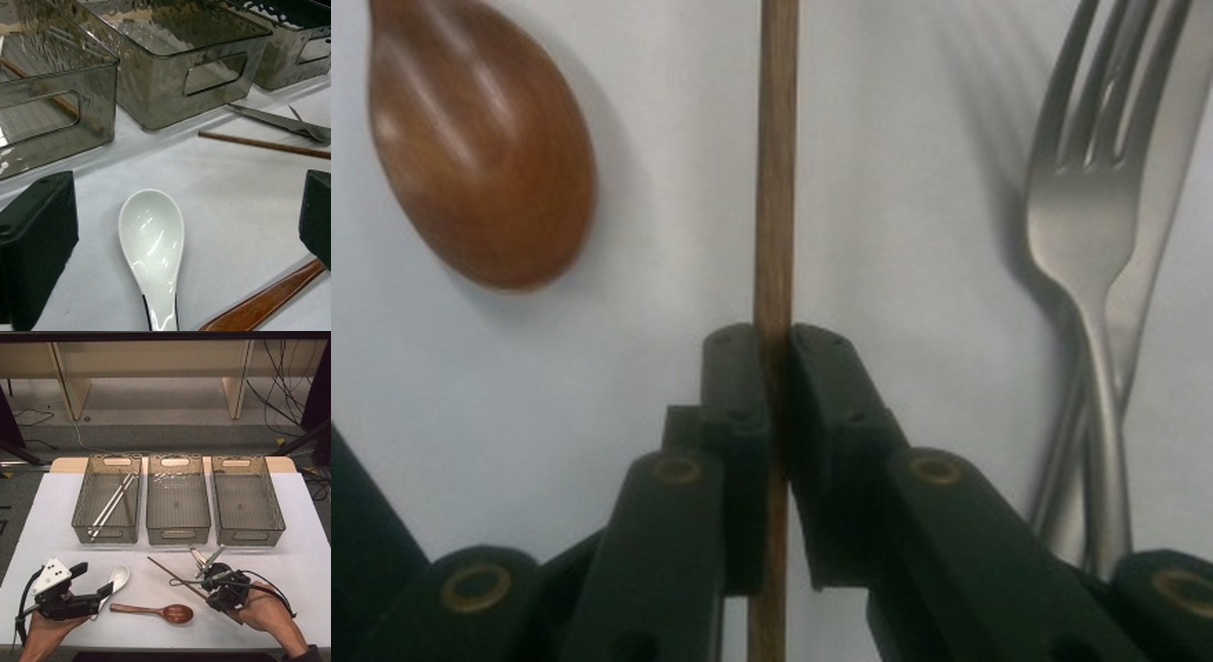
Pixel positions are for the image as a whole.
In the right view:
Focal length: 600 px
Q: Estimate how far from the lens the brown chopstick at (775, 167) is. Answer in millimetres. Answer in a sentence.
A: The range from the camera to the brown chopstick at (775, 167) is 87 millimetres.
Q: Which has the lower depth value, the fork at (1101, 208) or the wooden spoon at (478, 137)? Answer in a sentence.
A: Of the fork at (1101, 208) and the wooden spoon at (478, 137), the lower depth value goes to the wooden spoon.
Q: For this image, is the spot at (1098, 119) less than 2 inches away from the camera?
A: Nope
